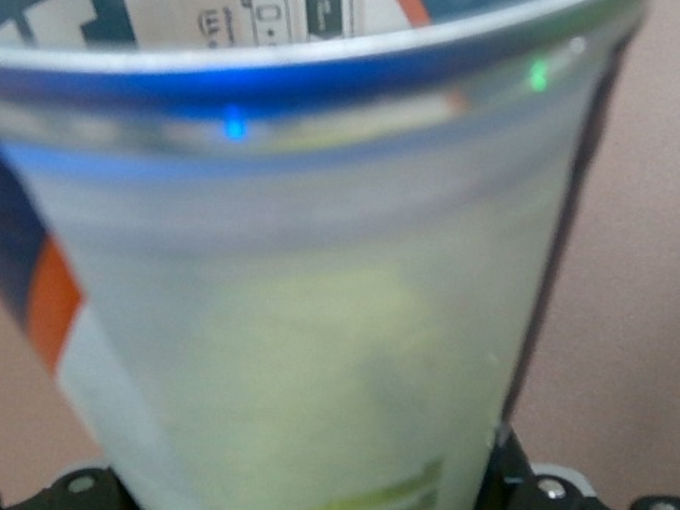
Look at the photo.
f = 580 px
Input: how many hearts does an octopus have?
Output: three
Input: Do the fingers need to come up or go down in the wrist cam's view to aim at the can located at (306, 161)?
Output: Go up to aim at the can located at (306, 161).
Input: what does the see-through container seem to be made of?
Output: clear plastic, by the look of it
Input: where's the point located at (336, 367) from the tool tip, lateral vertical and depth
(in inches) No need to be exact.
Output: The point located at (336, 367) is 0 inches to the right, 2 inches up and 3 inches back.
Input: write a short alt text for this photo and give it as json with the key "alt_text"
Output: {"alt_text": "blurry close-up of a translucent cup in front of a gripper, with a printed package behind it"}
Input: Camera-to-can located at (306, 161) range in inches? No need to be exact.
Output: The camera is 3 inches from the can located at (306, 161).
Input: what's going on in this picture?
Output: a translucent cup is seen very close up, with black gripper parts at the bottom edge and a blue, white and orange printed item behind it.
